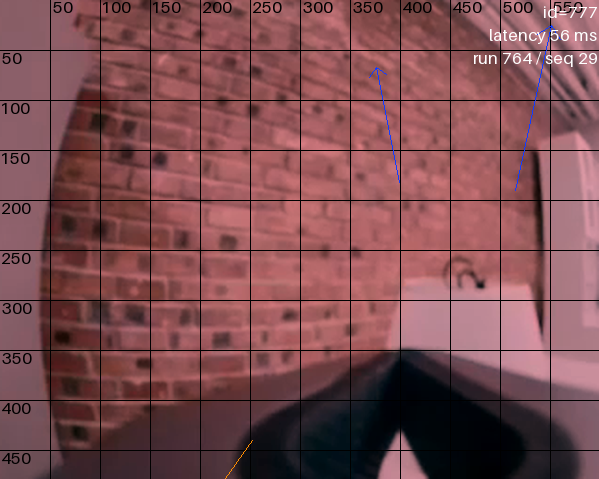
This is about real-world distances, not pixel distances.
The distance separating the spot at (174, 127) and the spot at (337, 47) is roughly 57.4 centimetres.
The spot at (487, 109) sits 113.4 centimetres from the camera.
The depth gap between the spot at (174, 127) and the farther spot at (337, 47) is 15.2 centimetres.
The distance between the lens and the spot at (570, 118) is 169.6 centimetres.
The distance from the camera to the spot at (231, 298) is 71.3 centimetres.
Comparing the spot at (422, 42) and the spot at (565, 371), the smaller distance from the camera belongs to the spot at (565, 371).
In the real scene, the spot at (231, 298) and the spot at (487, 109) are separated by 144.0 centimetres, point to point.
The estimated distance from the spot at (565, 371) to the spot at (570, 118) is 256.1 centimetres.
